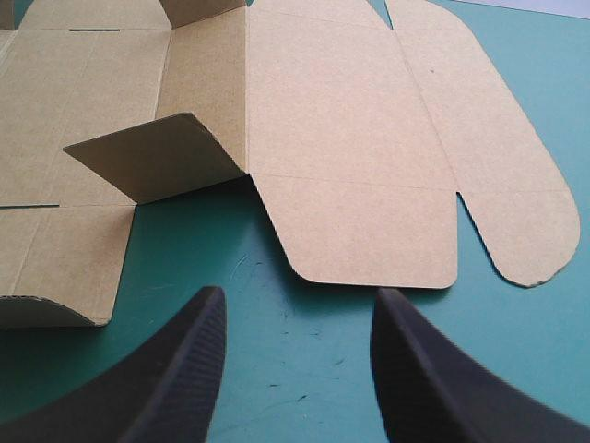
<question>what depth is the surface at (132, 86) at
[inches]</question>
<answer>Approximately 18.4 inches</answer>
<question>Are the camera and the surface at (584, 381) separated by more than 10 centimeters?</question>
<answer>Yes</answer>
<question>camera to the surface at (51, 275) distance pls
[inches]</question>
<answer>Approximately 12.7 inches</answer>
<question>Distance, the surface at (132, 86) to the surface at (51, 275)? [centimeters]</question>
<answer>Approximately 22.3 centimeters</answer>
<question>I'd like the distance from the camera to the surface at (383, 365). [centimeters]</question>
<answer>Approximately 10.9 centimeters</answer>
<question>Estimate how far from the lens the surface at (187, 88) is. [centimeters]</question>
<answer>Approximately 45.3 centimeters</answer>
